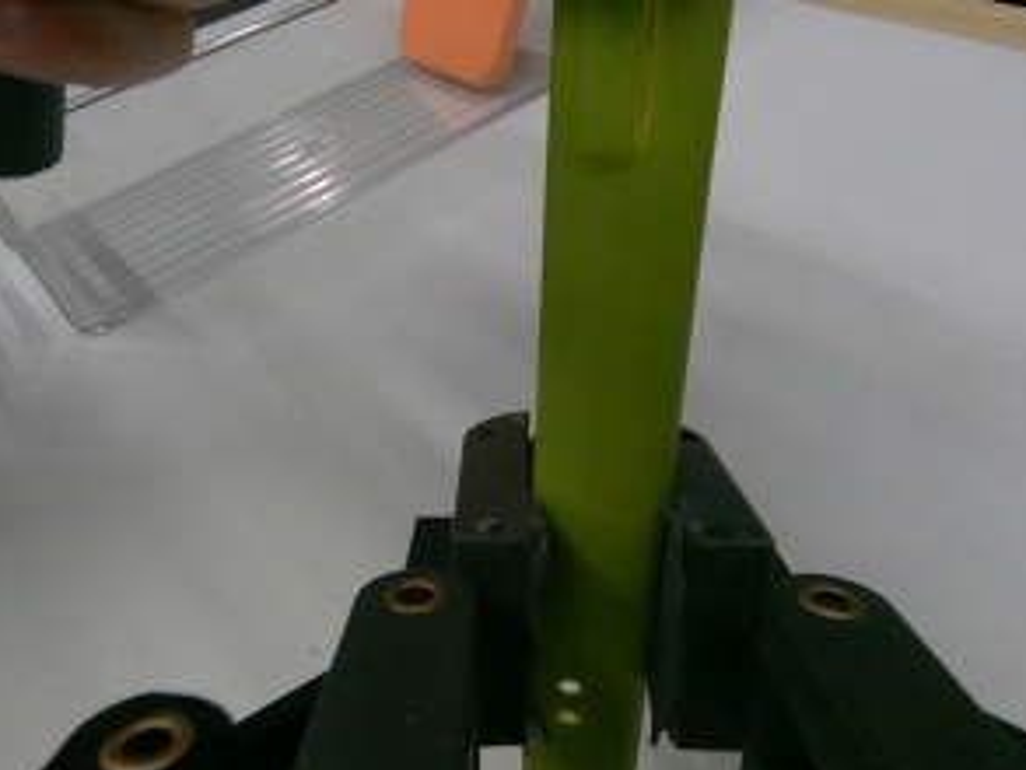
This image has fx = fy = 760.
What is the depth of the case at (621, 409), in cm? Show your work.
True size ≈ 1.5 cm
Edge pixels: (536, 404), (680, 413)
Size in the image = √((680 − 536)² + (413 − 404)²) = 144 px
Distance = focal length × true size / size in the image = 760 × 1.5 / 144 = 7.9 cm
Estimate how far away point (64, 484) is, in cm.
22.5
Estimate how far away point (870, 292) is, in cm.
23.3
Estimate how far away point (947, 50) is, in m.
0.33
